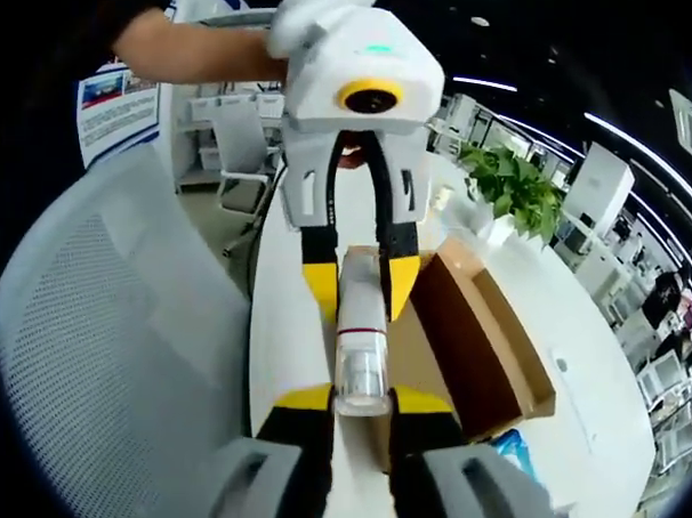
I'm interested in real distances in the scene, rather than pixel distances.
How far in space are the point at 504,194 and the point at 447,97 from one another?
6632 millimetres

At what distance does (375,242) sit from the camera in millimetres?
522

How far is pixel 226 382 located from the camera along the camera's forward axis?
225 millimetres

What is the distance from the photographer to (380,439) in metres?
0.221

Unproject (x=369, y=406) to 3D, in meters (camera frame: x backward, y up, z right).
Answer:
(-0.096, -0.068, 0.010)

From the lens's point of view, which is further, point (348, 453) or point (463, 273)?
point (463, 273)

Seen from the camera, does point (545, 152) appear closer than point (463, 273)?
No

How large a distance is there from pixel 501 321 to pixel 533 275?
0.377 meters

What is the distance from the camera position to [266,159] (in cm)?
135.7

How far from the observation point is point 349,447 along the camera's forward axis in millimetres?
210

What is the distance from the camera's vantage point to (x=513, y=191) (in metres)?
0.517

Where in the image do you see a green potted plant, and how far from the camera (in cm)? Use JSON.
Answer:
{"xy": [515, 188], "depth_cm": 51.3}

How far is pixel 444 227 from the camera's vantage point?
0.661m

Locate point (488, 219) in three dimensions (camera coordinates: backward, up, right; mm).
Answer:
(-624, 124, 421)

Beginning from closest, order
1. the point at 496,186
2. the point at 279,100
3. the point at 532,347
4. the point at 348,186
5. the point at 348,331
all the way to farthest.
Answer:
1. the point at 348,331
2. the point at 532,347
3. the point at 496,186
4. the point at 348,186
5. the point at 279,100

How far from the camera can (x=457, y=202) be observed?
87.7 cm

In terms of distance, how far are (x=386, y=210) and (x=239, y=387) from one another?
267 mm

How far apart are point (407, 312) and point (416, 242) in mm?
264
